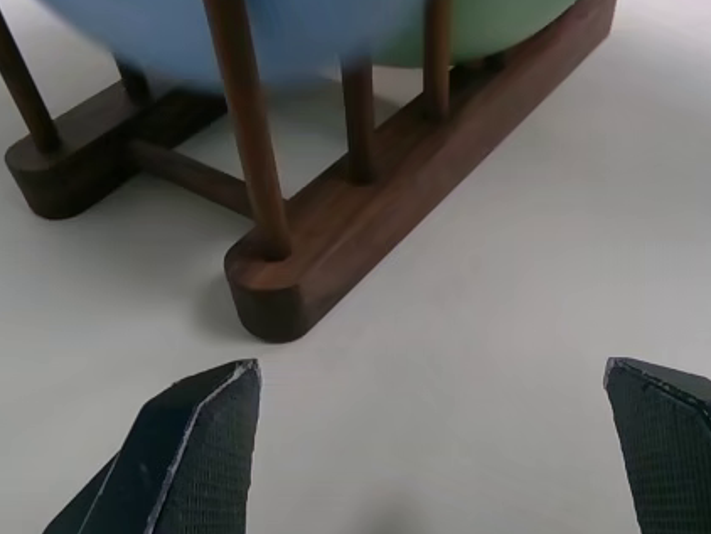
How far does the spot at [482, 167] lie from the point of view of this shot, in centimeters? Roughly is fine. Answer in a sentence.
From the viewpoint of this photo, the spot at [482, 167] is 23 cm away.
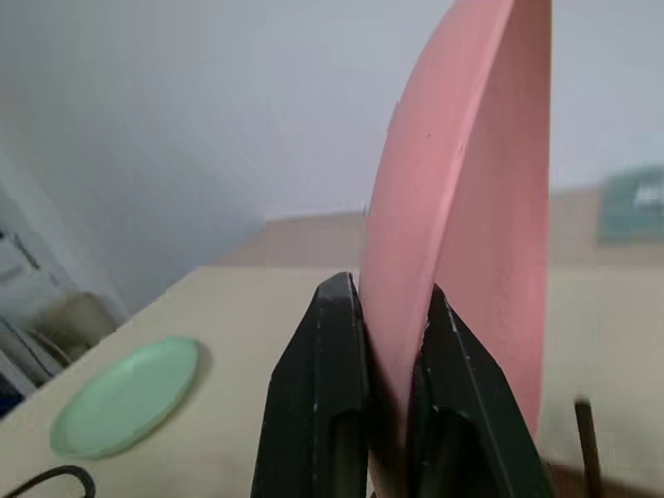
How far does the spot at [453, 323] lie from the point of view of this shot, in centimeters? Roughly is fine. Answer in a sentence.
From the viewpoint of this photo, the spot at [453, 323] is 7 cm away.
